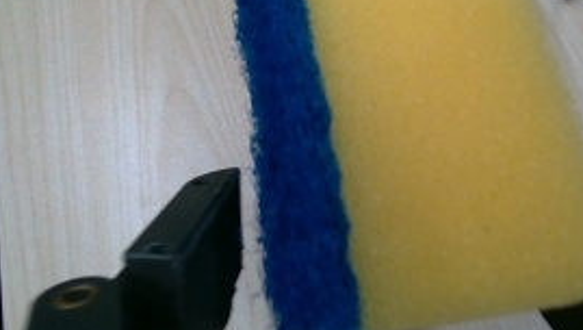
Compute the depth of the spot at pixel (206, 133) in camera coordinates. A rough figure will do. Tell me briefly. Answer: The camera sees the spot at pixel (206, 133) at a depth of 7 in.
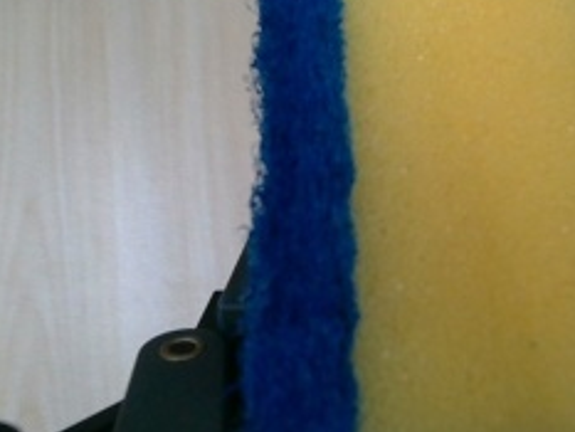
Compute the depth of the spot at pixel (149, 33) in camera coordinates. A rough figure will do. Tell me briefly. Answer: The camera sees the spot at pixel (149, 33) at a depth of 11 in.
